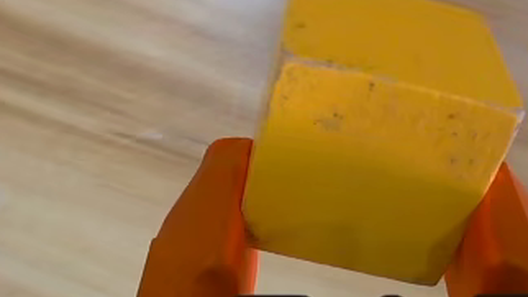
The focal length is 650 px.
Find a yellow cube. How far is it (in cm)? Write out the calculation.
Location: (381, 143)
Edges: (267, 105), (501, 160)
Span in the image = sqrt((501 - 267)^2 + (160 - 105)^2) = 240 px
Real span: about 4.1 cm
Distance from the camera = focal length * real span / span in the image = 650 * 4.1 / 240 = 11.1 cm
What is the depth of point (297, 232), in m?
0.12
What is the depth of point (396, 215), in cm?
11.8
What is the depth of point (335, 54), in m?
0.10
